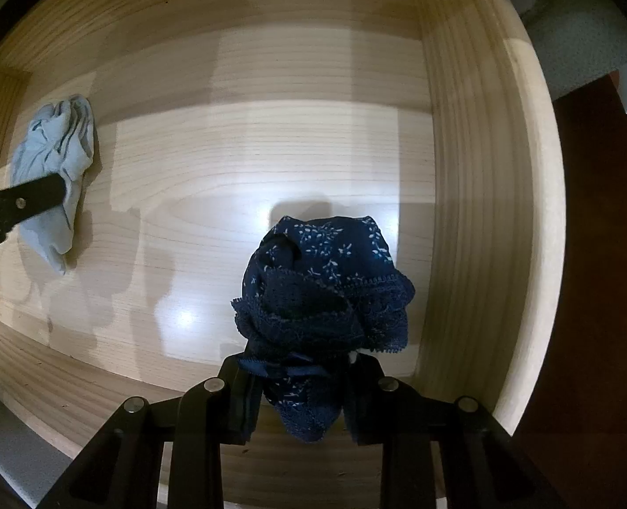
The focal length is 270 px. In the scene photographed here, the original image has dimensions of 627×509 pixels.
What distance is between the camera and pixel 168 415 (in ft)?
0.20

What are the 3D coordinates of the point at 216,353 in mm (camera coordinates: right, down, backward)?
(-45, 46, -114)

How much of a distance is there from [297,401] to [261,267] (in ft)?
0.15

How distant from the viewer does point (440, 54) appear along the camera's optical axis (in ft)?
0.31

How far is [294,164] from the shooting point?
0.352ft

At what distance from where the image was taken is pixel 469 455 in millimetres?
45

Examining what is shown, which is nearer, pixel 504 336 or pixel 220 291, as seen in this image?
pixel 504 336

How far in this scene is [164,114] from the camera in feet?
0.35

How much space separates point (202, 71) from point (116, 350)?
0.16 meters

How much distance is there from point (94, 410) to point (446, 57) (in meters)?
0.26

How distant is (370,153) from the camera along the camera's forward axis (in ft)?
0.35

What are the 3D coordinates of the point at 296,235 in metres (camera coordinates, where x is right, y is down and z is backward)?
(-0.005, -0.006, -0.078)

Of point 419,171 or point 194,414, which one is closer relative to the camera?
point 194,414

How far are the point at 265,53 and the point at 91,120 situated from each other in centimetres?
10.8

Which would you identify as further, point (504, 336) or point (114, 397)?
point (114, 397)

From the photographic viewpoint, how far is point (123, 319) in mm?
113

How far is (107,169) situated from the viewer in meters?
0.11

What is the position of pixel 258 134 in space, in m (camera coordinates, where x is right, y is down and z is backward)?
(-0.023, -0.052, -0.106)

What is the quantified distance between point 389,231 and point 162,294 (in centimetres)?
10.6

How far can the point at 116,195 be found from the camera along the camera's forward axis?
0.11 meters

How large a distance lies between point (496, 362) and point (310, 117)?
0.380 ft
